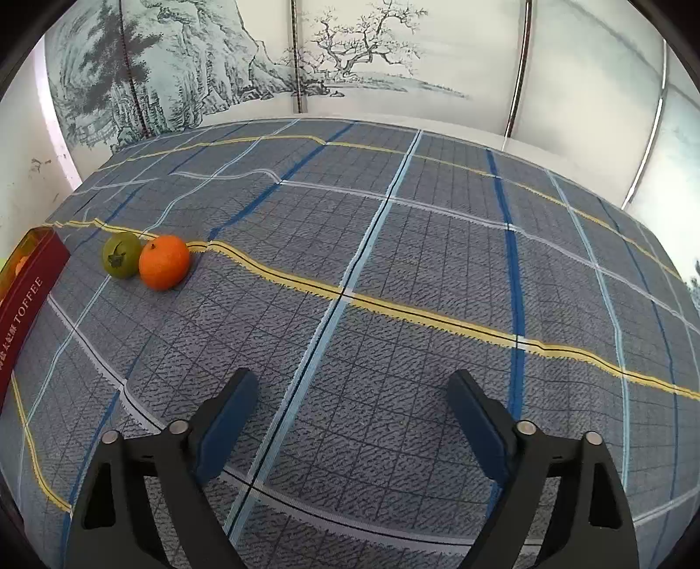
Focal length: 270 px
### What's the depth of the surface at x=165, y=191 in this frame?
It's 24.3 centimetres away.

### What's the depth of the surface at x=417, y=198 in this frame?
It's 21.3 centimetres away.

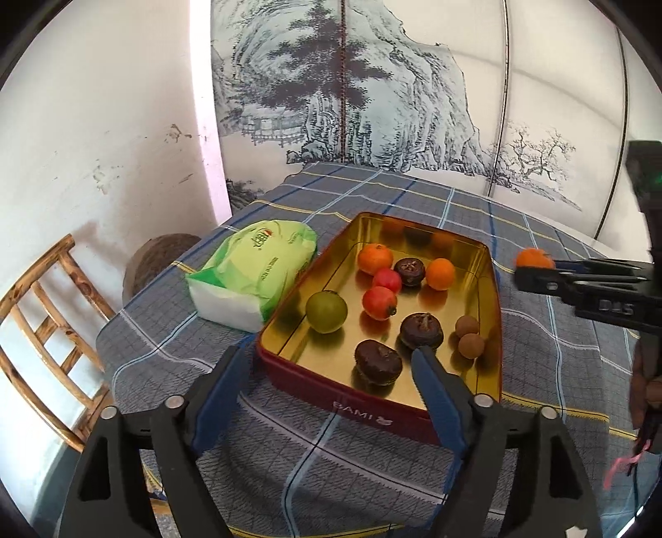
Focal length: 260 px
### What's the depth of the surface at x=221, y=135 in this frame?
It's 79.9 centimetres away.

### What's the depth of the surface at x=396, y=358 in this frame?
It's 18.5 centimetres away.

